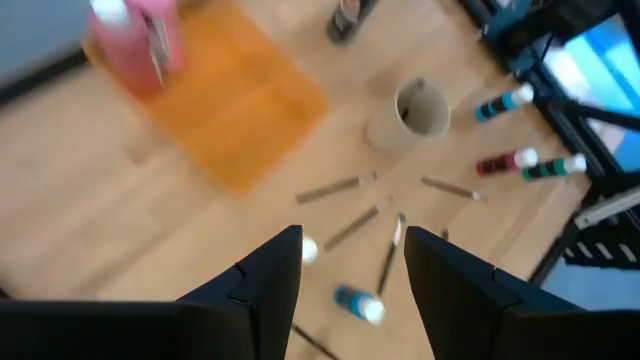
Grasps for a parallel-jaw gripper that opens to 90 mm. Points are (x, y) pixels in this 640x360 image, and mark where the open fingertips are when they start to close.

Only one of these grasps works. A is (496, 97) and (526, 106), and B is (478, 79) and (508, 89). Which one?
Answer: A

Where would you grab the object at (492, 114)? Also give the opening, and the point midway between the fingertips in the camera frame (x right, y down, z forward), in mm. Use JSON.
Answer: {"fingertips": [[507, 81], [515, 119]], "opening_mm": 68, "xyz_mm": [325, -143, 554]}

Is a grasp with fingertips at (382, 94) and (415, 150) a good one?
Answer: Yes

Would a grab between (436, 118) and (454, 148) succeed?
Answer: No

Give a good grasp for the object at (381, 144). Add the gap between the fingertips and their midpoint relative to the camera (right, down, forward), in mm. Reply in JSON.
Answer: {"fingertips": [[384, 92], [414, 150]], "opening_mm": 90, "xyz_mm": [105, -85, 448]}

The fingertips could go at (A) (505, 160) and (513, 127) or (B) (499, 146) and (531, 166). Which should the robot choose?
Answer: B

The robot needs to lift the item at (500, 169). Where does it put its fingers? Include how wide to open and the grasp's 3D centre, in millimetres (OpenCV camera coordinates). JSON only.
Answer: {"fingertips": [[509, 146], [518, 175]], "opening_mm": 50, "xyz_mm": [320, -37, 538]}

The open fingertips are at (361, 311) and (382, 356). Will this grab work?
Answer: No

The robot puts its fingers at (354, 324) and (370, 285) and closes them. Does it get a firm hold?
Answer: Yes

